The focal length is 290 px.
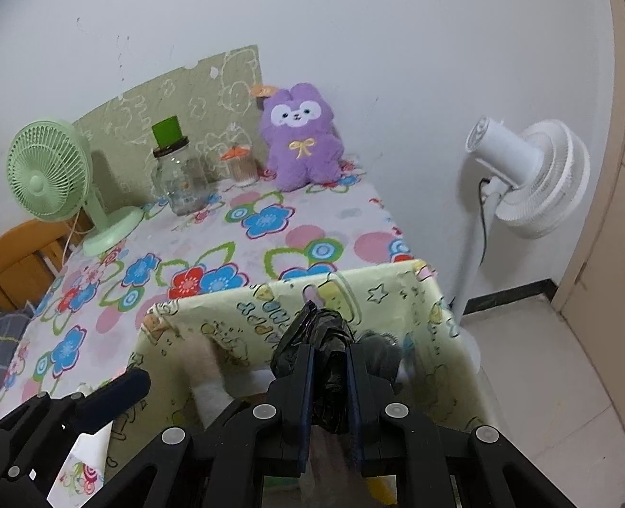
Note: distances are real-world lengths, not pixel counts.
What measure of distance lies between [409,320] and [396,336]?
0.91 inches

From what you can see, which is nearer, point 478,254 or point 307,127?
point 307,127

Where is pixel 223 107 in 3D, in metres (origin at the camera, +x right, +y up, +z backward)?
(-0.190, 0.313, -0.550)

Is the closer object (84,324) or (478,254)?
(84,324)

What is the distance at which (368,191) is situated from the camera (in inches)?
18.43

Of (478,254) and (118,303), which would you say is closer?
(118,303)

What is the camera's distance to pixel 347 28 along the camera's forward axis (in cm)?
46.4

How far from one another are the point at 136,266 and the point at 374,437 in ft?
1.57

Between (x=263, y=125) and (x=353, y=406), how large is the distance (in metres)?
0.54

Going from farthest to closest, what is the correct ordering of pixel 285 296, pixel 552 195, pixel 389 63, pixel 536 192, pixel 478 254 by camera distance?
pixel 478 254, pixel 389 63, pixel 536 192, pixel 552 195, pixel 285 296

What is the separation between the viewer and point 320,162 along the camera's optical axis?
1.621ft

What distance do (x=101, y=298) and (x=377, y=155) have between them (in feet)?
2.06

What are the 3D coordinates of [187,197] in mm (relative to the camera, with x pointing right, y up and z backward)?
(-233, 110, -509)

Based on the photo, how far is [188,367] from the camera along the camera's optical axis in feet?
0.64

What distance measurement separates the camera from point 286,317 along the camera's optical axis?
0.19 m

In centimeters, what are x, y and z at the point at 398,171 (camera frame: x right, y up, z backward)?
(20.4, 20.3, -67.2)

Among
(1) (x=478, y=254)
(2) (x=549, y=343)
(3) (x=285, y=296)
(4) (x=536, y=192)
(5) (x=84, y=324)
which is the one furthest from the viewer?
(2) (x=549, y=343)

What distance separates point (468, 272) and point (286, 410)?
80.4 cm

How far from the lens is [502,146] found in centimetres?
45.8

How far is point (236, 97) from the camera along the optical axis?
0.54 meters

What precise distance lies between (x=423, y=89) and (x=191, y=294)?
61.1 centimetres

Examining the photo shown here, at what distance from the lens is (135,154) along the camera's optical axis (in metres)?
0.58

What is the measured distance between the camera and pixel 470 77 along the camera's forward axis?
52.3cm
